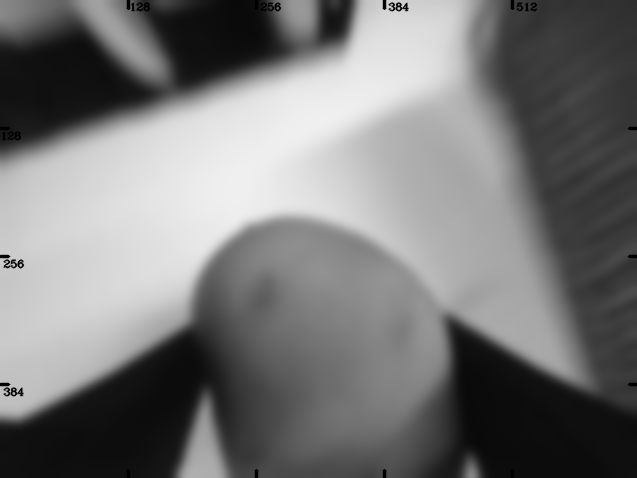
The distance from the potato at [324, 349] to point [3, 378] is thirty-two centimetres.
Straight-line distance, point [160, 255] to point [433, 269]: twenty-three centimetres.
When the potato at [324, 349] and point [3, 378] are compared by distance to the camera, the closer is the potato at [324, 349].
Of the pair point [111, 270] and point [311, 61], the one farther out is point [311, 61].
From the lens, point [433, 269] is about thirty-nine centimetres away.
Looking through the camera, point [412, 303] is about eleven centimetres away.
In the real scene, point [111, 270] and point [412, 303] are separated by thirty-one centimetres, point to point.
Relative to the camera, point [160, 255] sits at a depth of thirty-seven centimetres.
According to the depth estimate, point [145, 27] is thirty-six centimetres from the camera.
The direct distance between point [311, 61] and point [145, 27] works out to eighteen centimetres.
